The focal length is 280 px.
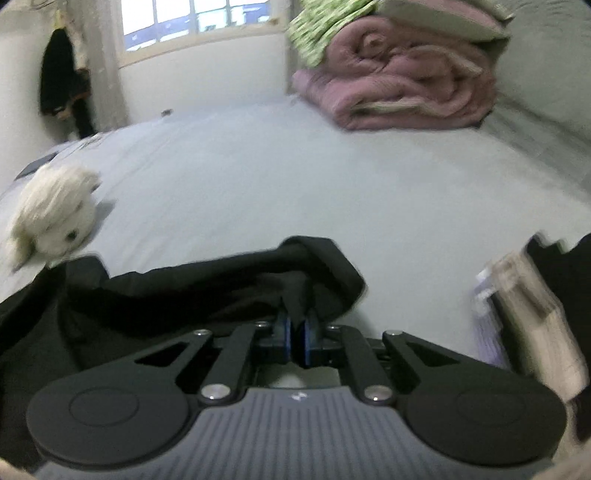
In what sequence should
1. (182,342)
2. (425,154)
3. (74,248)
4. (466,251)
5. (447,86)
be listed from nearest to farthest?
(182,342) < (466,251) < (74,248) < (425,154) < (447,86)

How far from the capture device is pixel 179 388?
0.05 m

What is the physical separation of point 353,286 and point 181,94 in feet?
7.56

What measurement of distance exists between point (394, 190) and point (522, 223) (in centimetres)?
19.3

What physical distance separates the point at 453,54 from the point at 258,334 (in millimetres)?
776

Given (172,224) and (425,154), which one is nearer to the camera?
(172,224)

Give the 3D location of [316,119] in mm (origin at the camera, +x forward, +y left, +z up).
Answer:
(693, -56, 324)

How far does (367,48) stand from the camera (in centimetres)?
52.4

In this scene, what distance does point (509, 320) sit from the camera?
0.13m

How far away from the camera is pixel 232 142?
0.58 meters

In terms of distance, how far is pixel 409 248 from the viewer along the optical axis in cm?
26.3

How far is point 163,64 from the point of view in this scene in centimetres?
168.8

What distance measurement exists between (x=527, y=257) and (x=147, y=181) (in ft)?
1.79

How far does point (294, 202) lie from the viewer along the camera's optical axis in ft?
1.14

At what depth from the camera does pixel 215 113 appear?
2.957 feet

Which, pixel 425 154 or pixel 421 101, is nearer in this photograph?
pixel 425 154

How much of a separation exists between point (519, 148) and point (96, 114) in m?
2.62

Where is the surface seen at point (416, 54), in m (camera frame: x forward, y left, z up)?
(0.515, -0.296, 0.456)

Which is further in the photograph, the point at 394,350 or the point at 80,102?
the point at 80,102

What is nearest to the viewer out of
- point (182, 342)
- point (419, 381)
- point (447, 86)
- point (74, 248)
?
point (419, 381)

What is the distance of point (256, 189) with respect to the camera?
0.38m

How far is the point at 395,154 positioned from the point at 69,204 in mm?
546

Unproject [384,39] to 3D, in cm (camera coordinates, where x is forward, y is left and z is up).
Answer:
(50.7, -21.2, 48.4)
